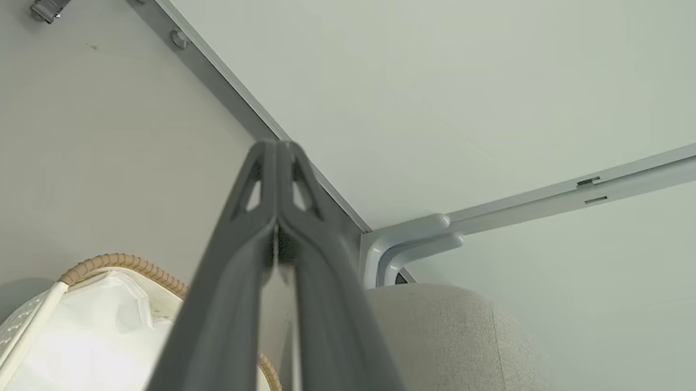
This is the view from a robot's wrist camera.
The picture puts point <461, 189> at a depth of 86.0 cm.
The distance from the camera to point <33, 252> is 43.5 cm.
The z-distance from the camera to point <11, 264> is 41.2 cm.
The direct distance between point <11, 264> and point <33, 252> works out to 2.7 cm.
For point <173, 234> versus point <434, 222>, the deeper object is point <434, 222>.
Comparing how far point <433, 210> and point <423, 39> are from the camera, the nearer is point <423, 39>.
The distance separating point <461, 189> and point <173, 234> is roughly 52.1 cm.
